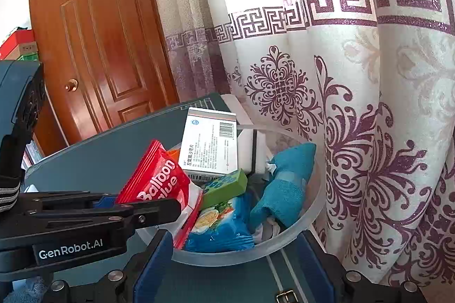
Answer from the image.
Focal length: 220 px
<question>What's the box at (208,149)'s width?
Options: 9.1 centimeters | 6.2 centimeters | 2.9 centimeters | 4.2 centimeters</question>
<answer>6.2 centimeters</answer>
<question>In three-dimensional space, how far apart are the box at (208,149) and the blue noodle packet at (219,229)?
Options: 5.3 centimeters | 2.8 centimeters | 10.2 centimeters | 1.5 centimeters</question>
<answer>10.2 centimeters</answer>
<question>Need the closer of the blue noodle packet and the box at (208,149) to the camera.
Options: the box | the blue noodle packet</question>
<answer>the blue noodle packet</answer>
